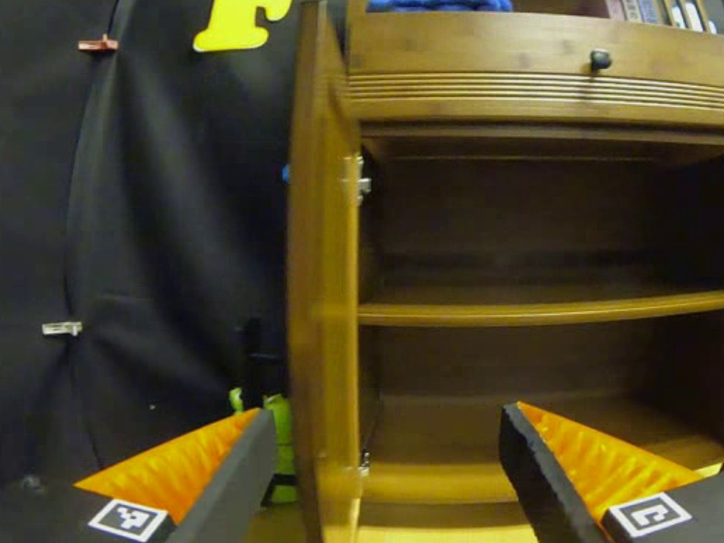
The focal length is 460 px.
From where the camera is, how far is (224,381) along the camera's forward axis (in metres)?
0.963

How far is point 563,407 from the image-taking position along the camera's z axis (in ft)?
2.497

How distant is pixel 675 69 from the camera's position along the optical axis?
38.6 cm

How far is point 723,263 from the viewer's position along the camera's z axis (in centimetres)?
52.9

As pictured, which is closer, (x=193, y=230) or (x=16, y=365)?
(x=16, y=365)

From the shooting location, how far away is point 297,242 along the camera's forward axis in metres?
0.198

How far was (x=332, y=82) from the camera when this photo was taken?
223 mm

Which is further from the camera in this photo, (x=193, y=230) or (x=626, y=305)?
(x=193, y=230)

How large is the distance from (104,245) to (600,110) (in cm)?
96.6

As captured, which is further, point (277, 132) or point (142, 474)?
point (277, 132)

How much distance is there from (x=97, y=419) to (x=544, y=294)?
3.264 ft

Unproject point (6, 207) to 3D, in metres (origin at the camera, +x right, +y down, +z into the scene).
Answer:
(-0.651, -0.097, 0.627)

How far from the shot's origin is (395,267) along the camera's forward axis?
32.76 inches

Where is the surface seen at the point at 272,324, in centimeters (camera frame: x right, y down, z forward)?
(-19.1, 13.1, 94.5)

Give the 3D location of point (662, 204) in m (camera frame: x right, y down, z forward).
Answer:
(0.583, -0.124, 0.724)

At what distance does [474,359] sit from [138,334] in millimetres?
717

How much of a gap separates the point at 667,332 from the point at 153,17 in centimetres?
140.6

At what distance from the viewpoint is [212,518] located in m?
0.090

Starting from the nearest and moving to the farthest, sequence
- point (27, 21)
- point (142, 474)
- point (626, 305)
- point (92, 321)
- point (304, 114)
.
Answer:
point (142, 474) → point (304, 114) → point (626, 305) → point (27, 21) → point (92, 321)

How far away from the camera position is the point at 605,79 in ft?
1.332

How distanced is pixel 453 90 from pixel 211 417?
93.0cm

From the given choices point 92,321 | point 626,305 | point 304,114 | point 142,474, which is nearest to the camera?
point 142,474

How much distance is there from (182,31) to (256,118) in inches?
13.22
